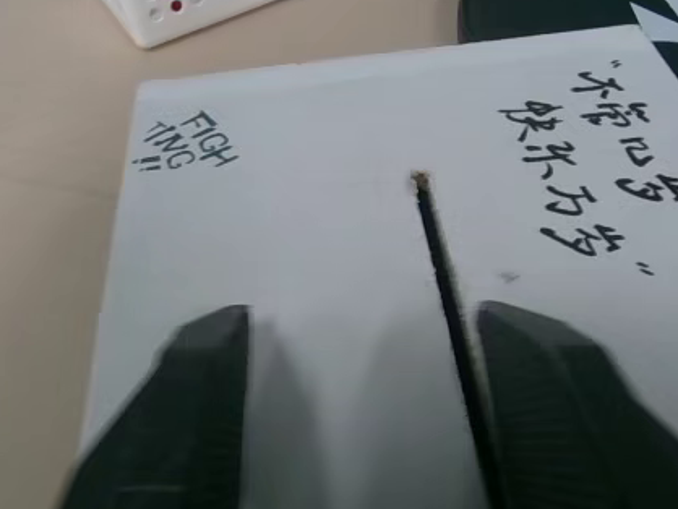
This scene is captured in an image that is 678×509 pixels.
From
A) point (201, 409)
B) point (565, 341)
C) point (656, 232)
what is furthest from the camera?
point (656, 232)

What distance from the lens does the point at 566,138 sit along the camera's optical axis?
0.138 m

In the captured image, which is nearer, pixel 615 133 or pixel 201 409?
pixel 201 409

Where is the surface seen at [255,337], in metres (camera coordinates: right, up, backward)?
(-0.016, -0.016, -0.120)

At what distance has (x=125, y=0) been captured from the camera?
1.291 ft

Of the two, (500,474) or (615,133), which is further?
(615,133)

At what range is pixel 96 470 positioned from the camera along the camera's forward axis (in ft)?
0.222

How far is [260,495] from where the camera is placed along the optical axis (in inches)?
3.82

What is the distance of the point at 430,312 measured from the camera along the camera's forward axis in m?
0.124

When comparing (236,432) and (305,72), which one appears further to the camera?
(305,72)

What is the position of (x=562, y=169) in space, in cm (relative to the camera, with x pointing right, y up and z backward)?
(4.5, 1.7, -13.3)

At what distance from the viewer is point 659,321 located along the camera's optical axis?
0.111 m

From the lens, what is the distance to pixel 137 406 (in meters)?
0.077

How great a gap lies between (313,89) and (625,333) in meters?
0.087

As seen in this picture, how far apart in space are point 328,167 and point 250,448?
6.2 centimetres

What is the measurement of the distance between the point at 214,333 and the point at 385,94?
7.6cm

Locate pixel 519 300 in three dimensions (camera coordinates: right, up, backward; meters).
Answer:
(0.034, -0.009, -0.123)

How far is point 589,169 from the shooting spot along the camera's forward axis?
0.132 metres

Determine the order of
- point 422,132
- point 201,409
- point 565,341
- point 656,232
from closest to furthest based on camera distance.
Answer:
point 201,409, point 565,341, point 656,232, point 422,132

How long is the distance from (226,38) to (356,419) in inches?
14.45

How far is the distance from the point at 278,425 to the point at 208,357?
0.90 inches

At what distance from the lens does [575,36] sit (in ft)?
0.520
